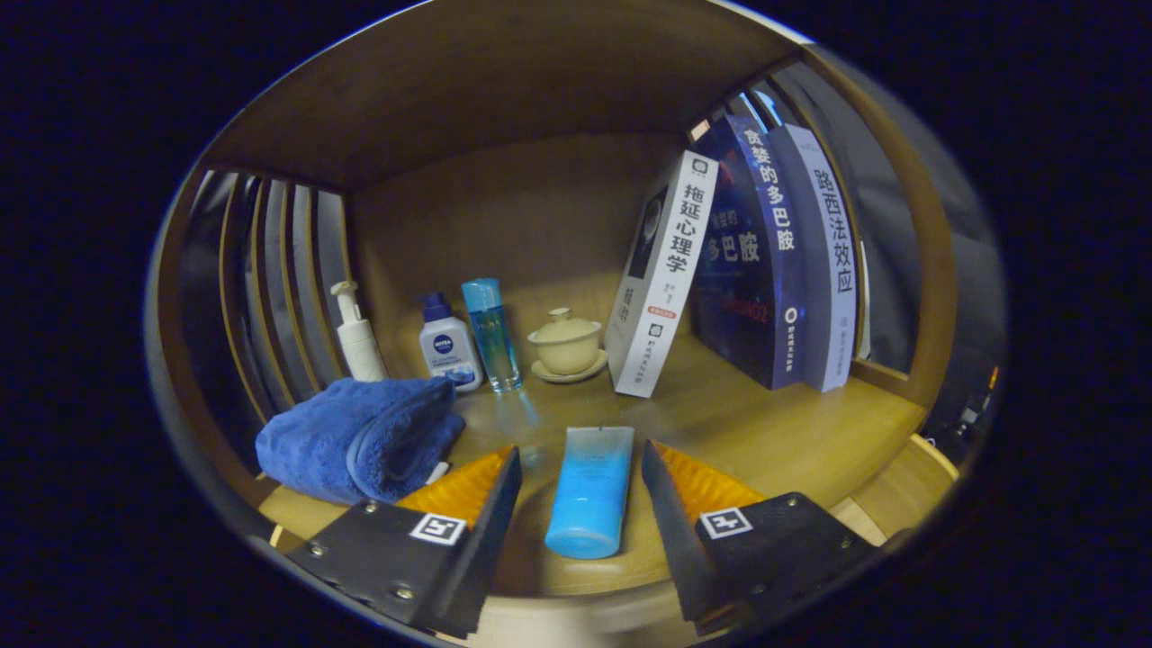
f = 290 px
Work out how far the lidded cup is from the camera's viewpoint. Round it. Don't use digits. Twenty-nine centimetres.
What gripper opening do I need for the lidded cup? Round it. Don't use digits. Seven centimetres.
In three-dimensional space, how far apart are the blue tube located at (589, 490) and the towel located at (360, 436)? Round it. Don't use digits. Thirteen centimetres.
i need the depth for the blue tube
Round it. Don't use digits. Eleven centimetres.
